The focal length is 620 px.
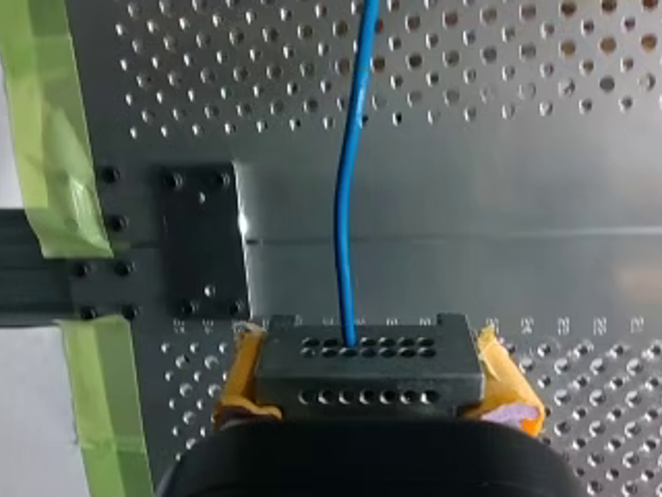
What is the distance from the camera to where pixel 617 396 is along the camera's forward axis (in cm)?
35.9

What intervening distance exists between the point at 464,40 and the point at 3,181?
0.296 metres

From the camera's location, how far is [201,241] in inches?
15.32

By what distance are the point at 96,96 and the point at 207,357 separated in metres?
0.176

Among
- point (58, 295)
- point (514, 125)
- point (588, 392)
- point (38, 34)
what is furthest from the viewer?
point (58, 295)

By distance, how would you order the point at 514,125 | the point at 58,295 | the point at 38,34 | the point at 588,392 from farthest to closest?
the point at 58,295 > the point at 38,34 > the point at 588,392 > the point at 514,125

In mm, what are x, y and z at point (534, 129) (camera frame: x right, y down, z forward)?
(111, -65, 338)

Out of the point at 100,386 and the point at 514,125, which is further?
the point at 100,386

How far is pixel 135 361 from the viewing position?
422 millimetres

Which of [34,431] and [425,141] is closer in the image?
[425,141]

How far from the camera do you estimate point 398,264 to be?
37.0cm

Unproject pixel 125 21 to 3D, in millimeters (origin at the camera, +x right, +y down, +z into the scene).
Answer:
(-120, -132, 374)

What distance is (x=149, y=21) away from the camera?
37.1cm

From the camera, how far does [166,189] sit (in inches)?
15.14

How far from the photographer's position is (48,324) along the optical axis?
16.95 inches

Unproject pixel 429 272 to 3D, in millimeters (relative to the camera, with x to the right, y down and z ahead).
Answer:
(58, 14, 367)

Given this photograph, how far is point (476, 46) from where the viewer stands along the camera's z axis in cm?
33.5

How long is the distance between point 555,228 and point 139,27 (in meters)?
0.266

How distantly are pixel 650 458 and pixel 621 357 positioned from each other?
67mm

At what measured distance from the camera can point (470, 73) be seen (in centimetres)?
34.2

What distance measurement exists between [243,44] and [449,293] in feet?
0.614

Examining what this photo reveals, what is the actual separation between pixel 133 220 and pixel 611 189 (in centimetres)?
28.5
